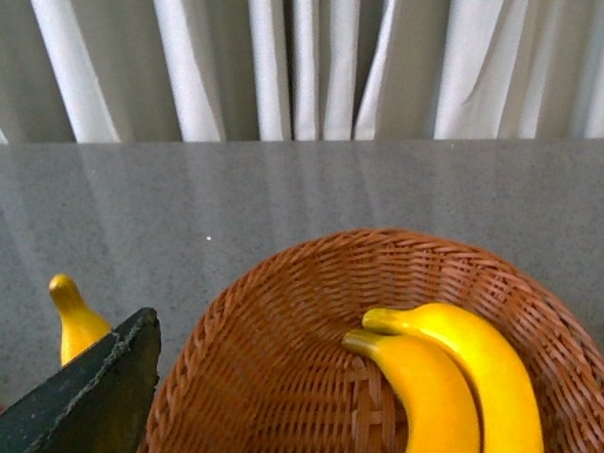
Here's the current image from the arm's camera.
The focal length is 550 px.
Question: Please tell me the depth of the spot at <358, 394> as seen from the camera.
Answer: Approximately 35.3 cm

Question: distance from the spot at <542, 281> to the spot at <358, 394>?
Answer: Approximately 20.0 cm

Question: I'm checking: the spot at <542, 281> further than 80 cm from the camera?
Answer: No

